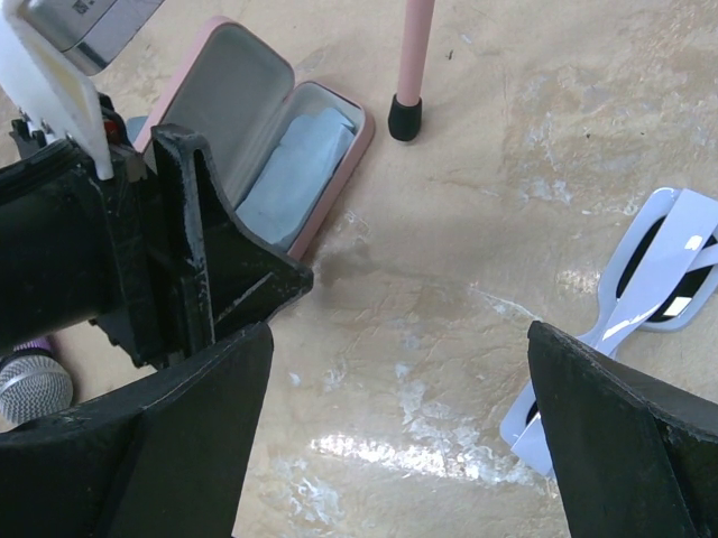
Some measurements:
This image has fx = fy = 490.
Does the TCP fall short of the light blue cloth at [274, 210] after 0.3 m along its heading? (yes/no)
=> No.
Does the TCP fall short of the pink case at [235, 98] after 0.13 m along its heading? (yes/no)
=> Yes.
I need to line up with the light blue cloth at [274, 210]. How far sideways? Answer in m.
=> Left 0.084 m.
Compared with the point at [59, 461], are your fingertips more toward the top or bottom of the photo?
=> Top.
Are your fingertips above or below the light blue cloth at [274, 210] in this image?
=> Below.
